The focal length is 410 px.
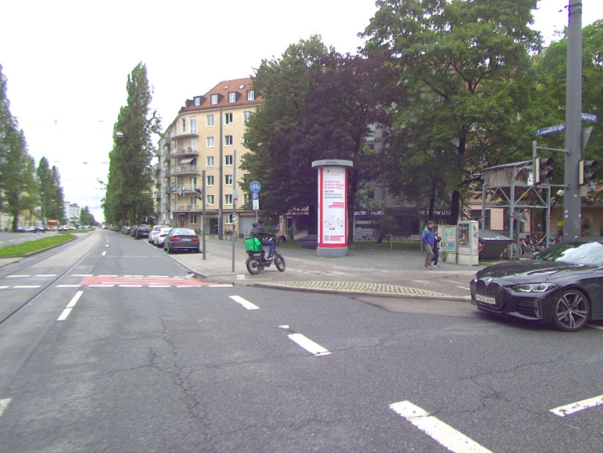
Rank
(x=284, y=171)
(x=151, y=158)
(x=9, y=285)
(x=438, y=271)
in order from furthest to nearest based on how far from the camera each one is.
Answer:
(x=151, y=158)
(x=284, y=171)
(x=438, y=271)
(x=9, y=285)

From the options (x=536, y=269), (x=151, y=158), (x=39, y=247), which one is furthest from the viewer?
(x=151, y=158)

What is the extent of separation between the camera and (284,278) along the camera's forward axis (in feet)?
39.5

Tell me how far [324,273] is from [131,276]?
5742mm

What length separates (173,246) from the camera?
22.7 metres

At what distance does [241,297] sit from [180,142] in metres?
57.4

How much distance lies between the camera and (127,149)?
210 feet

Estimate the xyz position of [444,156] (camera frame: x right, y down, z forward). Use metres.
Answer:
(7.74, -3.64, 21.87)

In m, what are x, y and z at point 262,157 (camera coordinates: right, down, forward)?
(-2.49, -4.26, 26.51)

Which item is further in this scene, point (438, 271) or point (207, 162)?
point (207, 162)

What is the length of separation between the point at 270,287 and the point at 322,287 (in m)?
1.46

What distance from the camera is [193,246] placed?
75.2 ft

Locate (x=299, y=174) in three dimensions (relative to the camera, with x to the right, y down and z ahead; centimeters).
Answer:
(-13, -278, 2290)

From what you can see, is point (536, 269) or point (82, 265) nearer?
point (536, 269)

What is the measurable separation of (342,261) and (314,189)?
930 centimetres

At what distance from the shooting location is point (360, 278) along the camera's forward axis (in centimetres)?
1183

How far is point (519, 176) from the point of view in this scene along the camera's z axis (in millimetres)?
17719

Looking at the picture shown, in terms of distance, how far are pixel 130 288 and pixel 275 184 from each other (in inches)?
644

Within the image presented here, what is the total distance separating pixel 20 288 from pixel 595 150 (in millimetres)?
26724

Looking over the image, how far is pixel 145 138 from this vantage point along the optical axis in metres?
64.8

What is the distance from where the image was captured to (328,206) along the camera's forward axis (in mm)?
18693

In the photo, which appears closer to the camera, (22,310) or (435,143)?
(22,310)

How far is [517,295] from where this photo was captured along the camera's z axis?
21.0 feet
